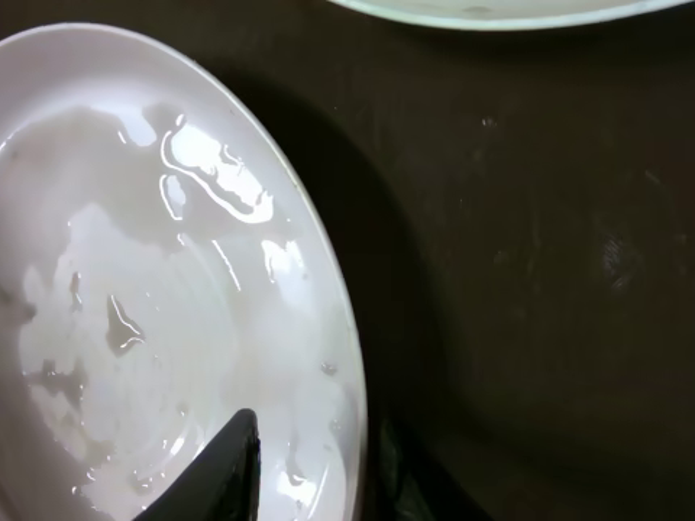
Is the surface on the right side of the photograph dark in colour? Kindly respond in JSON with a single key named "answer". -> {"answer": "yes"}
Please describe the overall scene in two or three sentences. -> A white, round plate with a wet, glossy surface occupies the left side of the view, with patches of liquid reflecting the light. The edge of another pale, rounded item is visible at the top, above a dark brown surface with a few faint marks. Dark gripper fingers extend into the view from the bottom edge.
The spot at (x=307, y=32) is less than 6.5 cm from camera, true? -> Nope.
distance camera the spot at (x=513, y=107)
Use a full sentence. -> Measured from the camera, the spot at (x=513, y=107) is 9.7 cm away.
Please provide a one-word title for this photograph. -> Dishware
Checking: how far is the wet plate at (x=106, y=291) from my camera right now? Use a full sentence. -> The image puts the wet plate at (x=106, y=291) at a depth of 13.4 cm.
